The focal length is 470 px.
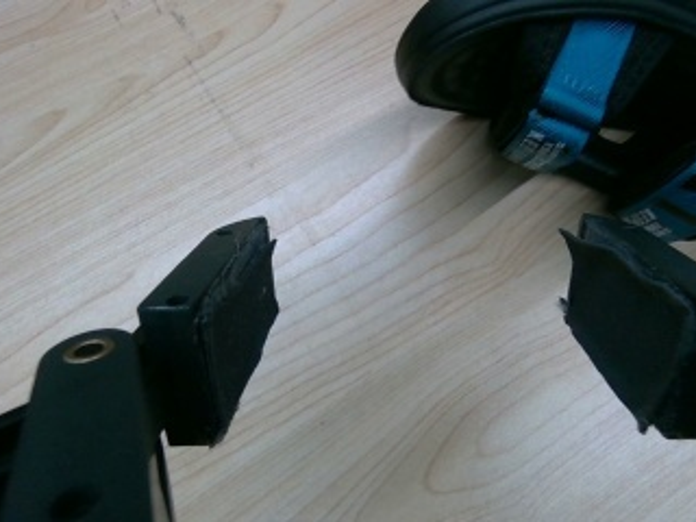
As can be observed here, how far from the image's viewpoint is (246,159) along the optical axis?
0.699 feet

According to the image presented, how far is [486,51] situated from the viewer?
0.143 m

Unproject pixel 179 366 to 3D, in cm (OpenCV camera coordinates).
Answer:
(-2.6, 1.7, 7.7)

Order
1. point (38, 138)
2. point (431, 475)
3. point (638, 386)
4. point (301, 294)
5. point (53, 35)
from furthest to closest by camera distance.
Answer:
point (53, 35) → point (38, 138) → point (301, 294) → point (431, 475) → point (638, 386)

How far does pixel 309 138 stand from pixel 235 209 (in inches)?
1.80

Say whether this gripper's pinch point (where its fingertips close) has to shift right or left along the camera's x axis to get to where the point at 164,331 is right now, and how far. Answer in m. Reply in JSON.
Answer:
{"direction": "left", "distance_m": 0.043}

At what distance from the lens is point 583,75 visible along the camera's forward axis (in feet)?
0.414

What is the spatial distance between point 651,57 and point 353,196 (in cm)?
11.6

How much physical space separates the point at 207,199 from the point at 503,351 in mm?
137

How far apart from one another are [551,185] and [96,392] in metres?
0.181

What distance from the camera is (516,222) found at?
189mm

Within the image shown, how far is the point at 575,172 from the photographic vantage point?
0.608ft

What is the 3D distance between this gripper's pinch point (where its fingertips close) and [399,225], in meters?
0.088

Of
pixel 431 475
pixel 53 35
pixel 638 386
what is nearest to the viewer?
pixel 638 386

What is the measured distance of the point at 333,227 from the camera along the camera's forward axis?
0.647 ft

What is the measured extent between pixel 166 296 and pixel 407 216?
0.131 metres

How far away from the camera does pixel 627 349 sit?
83 millimetres

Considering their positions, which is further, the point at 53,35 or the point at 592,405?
the point at 53,35

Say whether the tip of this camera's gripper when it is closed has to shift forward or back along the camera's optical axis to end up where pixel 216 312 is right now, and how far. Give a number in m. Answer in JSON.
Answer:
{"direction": "back", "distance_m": 0.027}

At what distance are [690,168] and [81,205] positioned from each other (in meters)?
0.231

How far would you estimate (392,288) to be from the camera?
0.185m

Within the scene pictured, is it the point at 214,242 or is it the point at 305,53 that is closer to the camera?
the point at 214,242

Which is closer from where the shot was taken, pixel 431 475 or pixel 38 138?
pixel 431 475

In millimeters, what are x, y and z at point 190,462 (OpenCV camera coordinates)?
(-55, 71, 173)

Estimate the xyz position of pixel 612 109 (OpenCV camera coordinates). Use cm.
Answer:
(7.7, -4.4, 13.1)

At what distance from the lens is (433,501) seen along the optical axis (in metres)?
0.158

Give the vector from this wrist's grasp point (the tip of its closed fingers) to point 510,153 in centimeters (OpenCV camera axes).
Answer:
(3.7, -3.0, 4.0)
